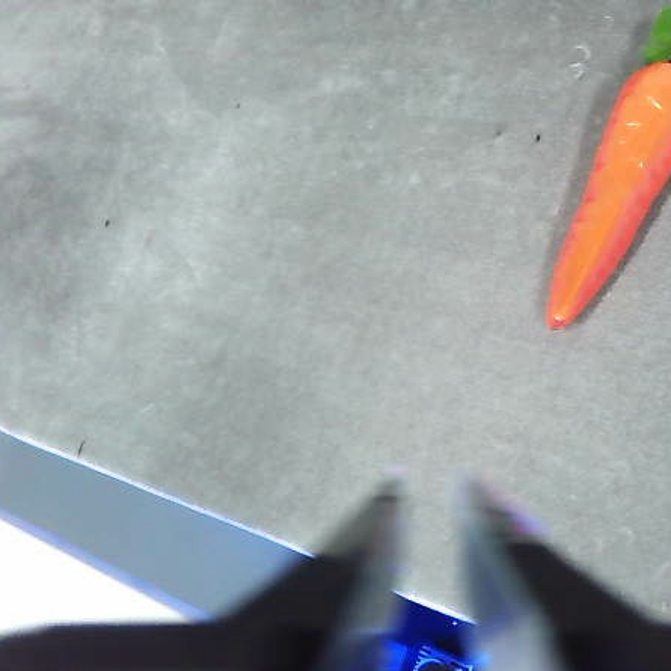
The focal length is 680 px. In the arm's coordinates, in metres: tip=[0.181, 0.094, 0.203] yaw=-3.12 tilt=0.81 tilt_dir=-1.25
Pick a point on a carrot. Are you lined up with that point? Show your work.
Carrot: pixel (659, 104)
Where the gripper would land if it went straight down: (556, 576)
Offset right in the image ≈ 0.068 m
Offset up in the image ≈ 0.212 m
Image right, in the arm's axes = (cos(yaw), sin(yaw)) = (cos(-3.12), sin(-3.12)) = (-1.000, -0.022)
Image up, in the arm's axes = (-sin(yaw), cos(yaw)) = (0.022, -1.000)
Move = offset right × image right + offset up × image up = 0.068 × (-1.000, -0.022) + 0.212 × (0.022, -1.000) = (-0.063, -0.213) m
New position = tip + move = (0.181, 0.094) + (-0.063, -0.213) = (0.118, -0.119) m
Length of the move = √((-0.063)² + (-0.213)²) = 0.222 m
Lined up (within 0.02 m)? 0.222 ≥ 0.02, so no
